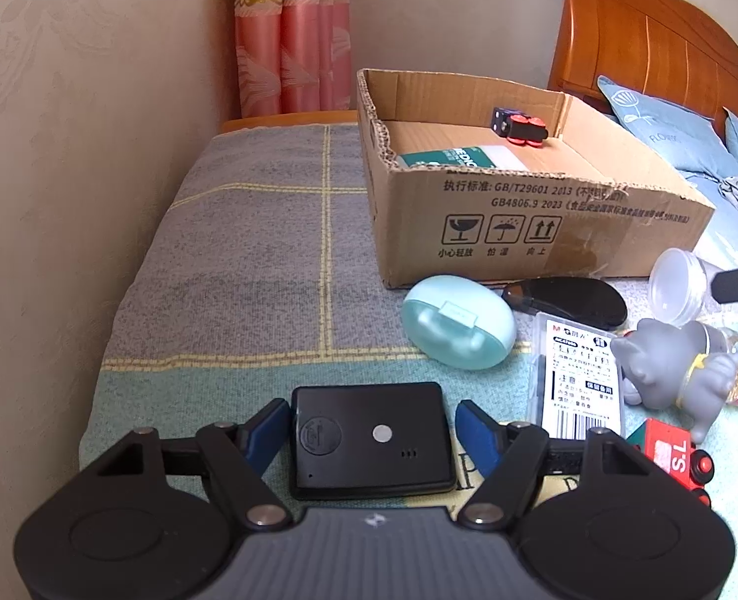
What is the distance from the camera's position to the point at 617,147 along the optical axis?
0.924ft

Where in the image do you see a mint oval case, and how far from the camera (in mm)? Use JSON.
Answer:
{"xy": [459, 322], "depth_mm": 171}

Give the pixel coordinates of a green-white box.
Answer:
(459,157)

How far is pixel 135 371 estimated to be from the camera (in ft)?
0.547

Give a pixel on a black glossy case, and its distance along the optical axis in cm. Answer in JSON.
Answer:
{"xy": [573, 298], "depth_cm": 19.7}

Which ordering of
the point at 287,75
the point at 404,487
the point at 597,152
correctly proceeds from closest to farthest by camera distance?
the point at 404,487 < the point at 597,152 < the point at 287,75

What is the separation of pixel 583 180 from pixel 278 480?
0.204 metres

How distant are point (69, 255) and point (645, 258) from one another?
384mm

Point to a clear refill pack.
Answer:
(577, 378)

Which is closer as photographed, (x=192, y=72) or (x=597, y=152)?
(x=597, y=152)

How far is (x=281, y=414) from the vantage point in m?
0.132

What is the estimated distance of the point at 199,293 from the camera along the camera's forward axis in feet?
0.665

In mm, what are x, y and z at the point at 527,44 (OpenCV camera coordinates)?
(545, -901, 975)

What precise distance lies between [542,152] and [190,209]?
0.344 meters

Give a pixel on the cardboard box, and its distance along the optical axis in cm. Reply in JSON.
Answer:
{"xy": [528, 217], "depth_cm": 17.7}

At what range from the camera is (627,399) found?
0.507 feet

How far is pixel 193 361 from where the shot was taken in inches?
6.84

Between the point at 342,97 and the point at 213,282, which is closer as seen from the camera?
the point at 213,282

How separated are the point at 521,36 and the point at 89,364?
1.412 metres

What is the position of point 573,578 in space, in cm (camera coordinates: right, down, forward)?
(3.1, 4.2, 3.7)

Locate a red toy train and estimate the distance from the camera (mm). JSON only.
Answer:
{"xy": [675, 457], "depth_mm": 111}

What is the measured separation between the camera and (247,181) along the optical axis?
28.3 centimetres

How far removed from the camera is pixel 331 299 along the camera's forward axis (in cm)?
20.7
